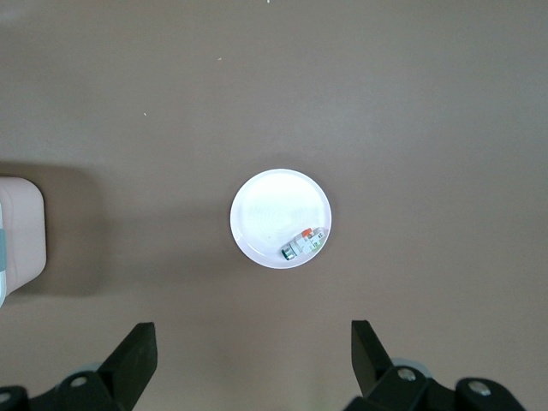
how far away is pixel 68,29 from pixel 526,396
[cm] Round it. 112 cm
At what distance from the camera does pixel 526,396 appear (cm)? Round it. 67 cm
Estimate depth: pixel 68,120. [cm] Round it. 60 cm
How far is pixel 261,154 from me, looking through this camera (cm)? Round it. 61 cm
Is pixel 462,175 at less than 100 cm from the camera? yes
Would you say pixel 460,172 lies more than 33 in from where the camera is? no
